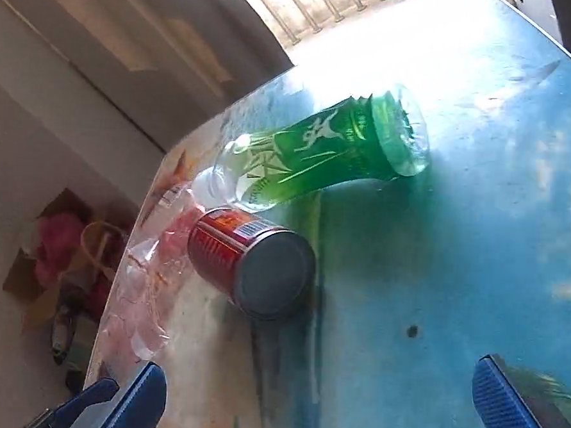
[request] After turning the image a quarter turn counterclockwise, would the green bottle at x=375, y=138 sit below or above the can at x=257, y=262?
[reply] Above
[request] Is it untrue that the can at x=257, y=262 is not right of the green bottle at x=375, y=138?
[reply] No
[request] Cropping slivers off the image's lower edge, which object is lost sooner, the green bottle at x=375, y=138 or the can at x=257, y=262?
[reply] The can
